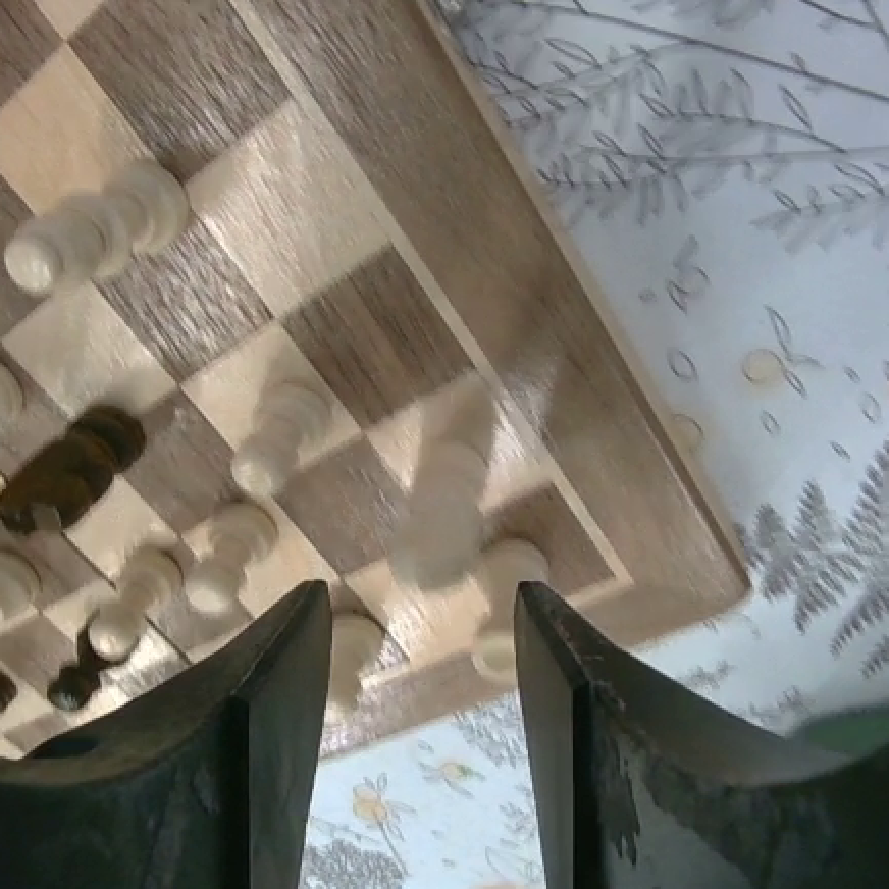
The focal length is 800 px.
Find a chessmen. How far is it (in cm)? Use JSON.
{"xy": [72, 474], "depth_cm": 16.3}
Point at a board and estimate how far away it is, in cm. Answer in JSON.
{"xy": [374, 243], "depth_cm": 15.4}
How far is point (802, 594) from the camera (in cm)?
21.2
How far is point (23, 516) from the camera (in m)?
0.16
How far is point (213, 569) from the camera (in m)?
0.17
